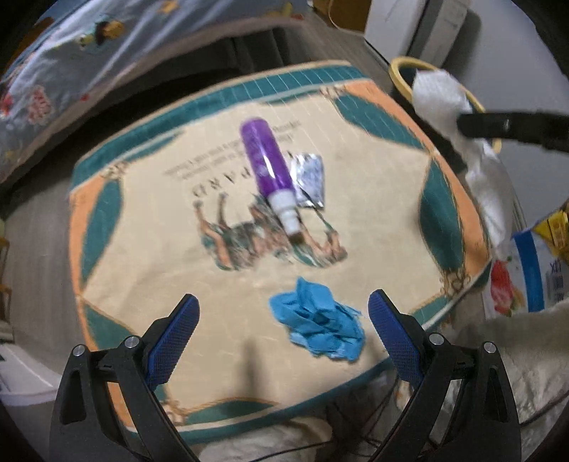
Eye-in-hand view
Report the depth value at the crumpled blue glove at <318, 331>. [centimetres]

about 14.8 cm

What is the depth separation between the point at <350, 294> and the yellow-rimmed bin at <400, 69>, the farther of the two (centimetres)?

about 10.0 cm

I'm trying to figure out if the point at <461, 191> or the white tissue at <439, 99> is closer to the camera. Which?

the white tissue at <439, 99>

From the camera, how far is the printed cushion at <373, 227> (centimetres)?

about 20.2 cm

How much farther from the viewer is the silver foil wrapper at <310, 180> than the point at <209, 316> (centimetres)?

about 3.5 cm

Estimate the distance from the camera to the point at <367, 232>. [centimetres]

about 20.0 cm

So how far away from us is the purple bottle at <267, 160> in this picture (centimetres)?

about 19.6 cm

